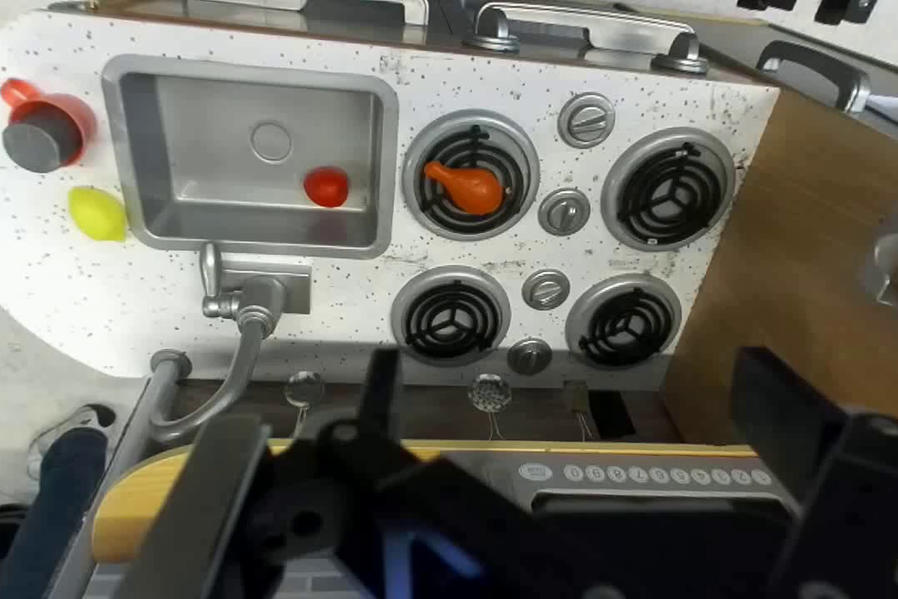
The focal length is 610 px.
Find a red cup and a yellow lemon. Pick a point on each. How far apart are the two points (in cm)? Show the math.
Red cup: at (24, 98), depth ≈ 50.6 cm
Yellow lemon: at (95, 209), depth ≈ 54.9 cm
Difference in the image plane ≈ 9.2 cm
Depth difference = 54.9 - 50.6 = 4.3 cm
Distance = √(difference in the image plane² + depth difference²) = √(9.2² + 4.3²) = 10.2 cm
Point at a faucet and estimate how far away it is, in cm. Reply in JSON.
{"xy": [250, 304], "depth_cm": 58.3}
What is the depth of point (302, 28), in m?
0.520
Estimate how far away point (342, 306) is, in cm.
63.7
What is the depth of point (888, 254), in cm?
42.2
